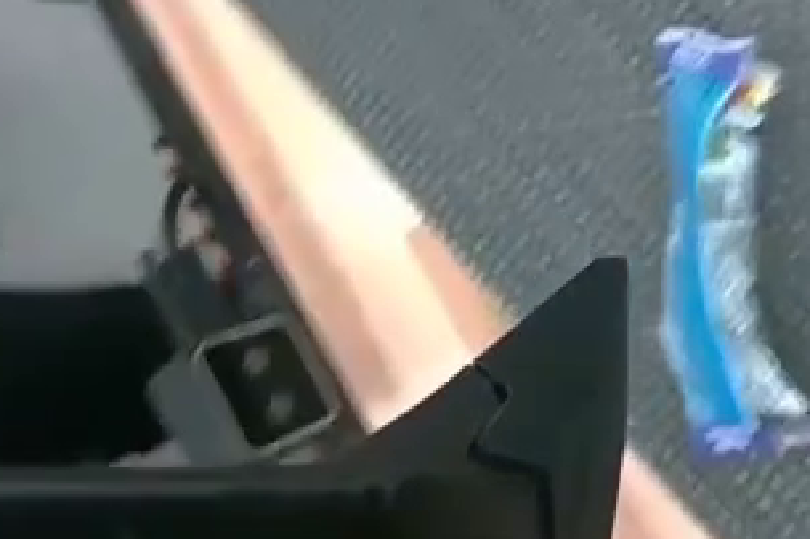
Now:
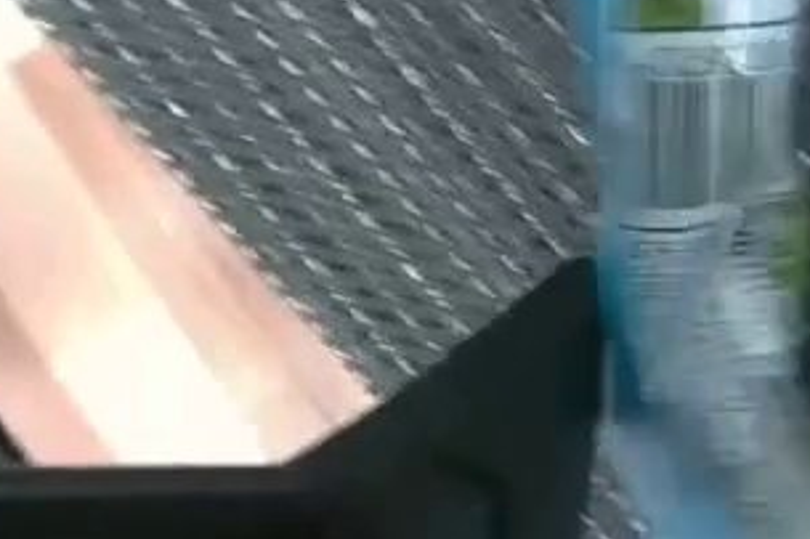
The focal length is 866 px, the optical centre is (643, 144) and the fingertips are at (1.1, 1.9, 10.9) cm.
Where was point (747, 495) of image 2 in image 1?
[739, 341]
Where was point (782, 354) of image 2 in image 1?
[749, 285]
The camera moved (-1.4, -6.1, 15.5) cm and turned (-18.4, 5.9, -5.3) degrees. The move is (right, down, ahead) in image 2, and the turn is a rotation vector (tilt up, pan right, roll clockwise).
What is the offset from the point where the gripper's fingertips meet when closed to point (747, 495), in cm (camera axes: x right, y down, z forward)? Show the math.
Match in image 1: (739, 341)
Lens distortion: small
With the camera's turn undone = (739, 341) rotated by (18.4, -5.9, 5.3) degrees = (642, 63)
Parallax in y = 63 - 495 = -432 px
Pixels from centre = 63 - 144 = -81 px
Depth = (focal length * move down - pixels from centre * move ahead) / parallax = (866 * (-6.1) - (-81) * 15.5) / (-432) = (-5282.6 - (-1255.5)) / (-432) = -4027.1 / (-432) = 9.3 cm
Right of the camera = (x - centre x) * depth / focal length = (747 - 643) * 9.3 / 866 = 1.1 cm
Down from the camera = (y - centre y) * depth / focal length = (495 - 144) * 9.3 / 866 = 3.8 cm
From the fingertips = (right, down, depth) - fingertips = (1.1, 3.8, 9.3) - (1.1, 1.9, 10.9) = (0.0, 1.9, -1.6) cm
Between the fingers? maybe
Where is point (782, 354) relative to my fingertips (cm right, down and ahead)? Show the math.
Match in image 1: (749, 285)
Lens distortion: small
With the camera's turn undone = (749, 285) rotated by (18.4, -5.9, 5.3) degrees = (658, 10)
Parallax in y = 10 - 354 = -344 px
Pixels from centre = 10 - 144 = -134 px
Depth = (focal length * move down - pixels from centre * move ahead) / parallax = (866 * (-6.1) - (-134) * 15.5) / (-344) = (-5282.6 - (-2077)) / (-344) = -3205.6 / (-344) = 9.3 cm
Right of the camera = (x - centre x) * depth / focal length = (782 - 643) * 9.3 / 866 = 1.5 cm
Down from the camera = (y - centre y) * depth / focal length = (354 - 144) * 9.3 / 866 = 2.3 cm
From the fingertips = (right, down, depth) - fingertips = (1.5, 2.3, 9.3) - (1.1, 1.9, 10.9) = (0.4, 0.4, -1.6) cm
Between the fingers? yes
